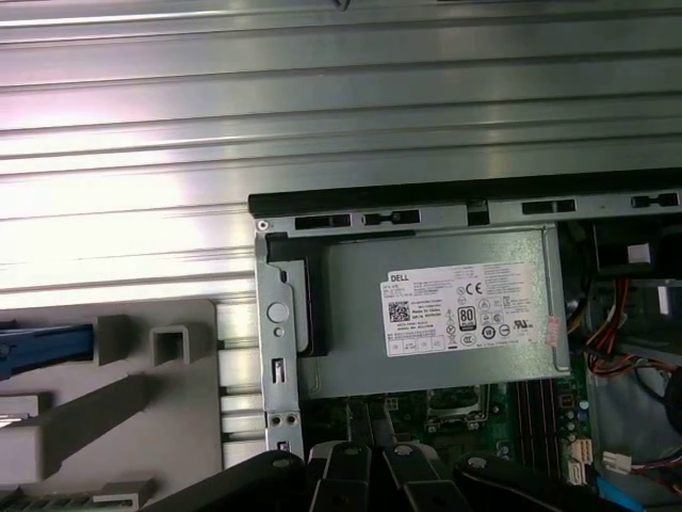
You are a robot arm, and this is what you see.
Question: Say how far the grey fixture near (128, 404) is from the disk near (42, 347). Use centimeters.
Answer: Straight line: 8.6cm.

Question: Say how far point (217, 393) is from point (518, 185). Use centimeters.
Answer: Straight line: 28.6cm.

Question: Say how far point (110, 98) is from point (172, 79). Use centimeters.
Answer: Straight line: 5.7cm.

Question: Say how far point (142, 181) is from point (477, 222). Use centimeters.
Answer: Straight line: 29.6cm.

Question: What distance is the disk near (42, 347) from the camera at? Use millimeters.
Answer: I'd estimate 267mm.

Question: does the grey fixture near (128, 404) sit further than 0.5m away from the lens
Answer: no

